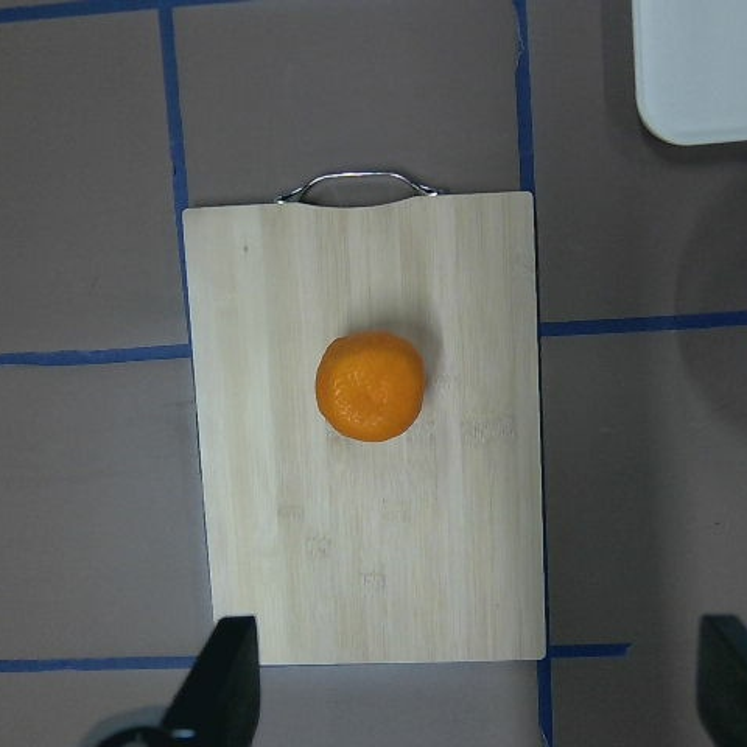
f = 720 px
The approach depth from the fingertips to the orange near (372, 372) is about 0.282 m.
The left/right displacement of the orange near (372, 372) relative to the tool tip is 0.039 m left.
